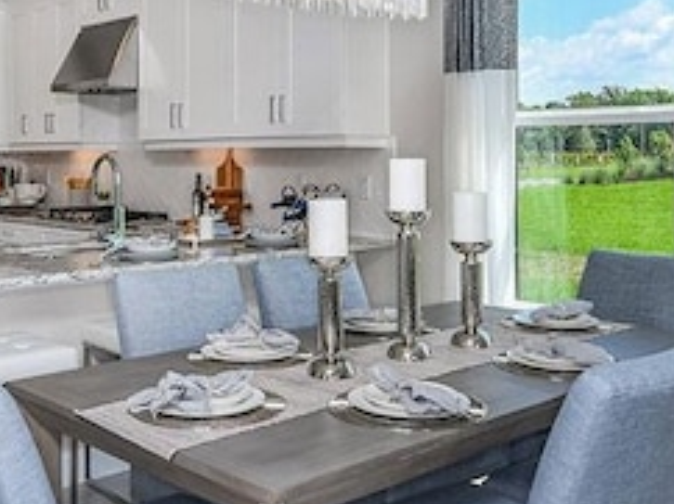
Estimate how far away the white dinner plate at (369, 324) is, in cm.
288.9
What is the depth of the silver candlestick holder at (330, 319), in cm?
236.1
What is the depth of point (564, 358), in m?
2.367
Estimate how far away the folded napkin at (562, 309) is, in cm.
296.9
